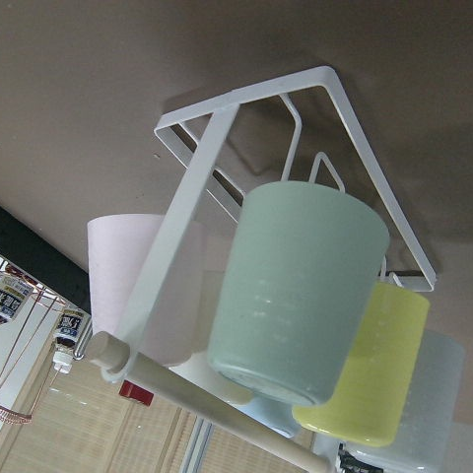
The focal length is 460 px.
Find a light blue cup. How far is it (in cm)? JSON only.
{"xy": [308, 248], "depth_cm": 18.9}
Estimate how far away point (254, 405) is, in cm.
32.2
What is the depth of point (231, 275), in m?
0.205
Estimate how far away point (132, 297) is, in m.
0.218
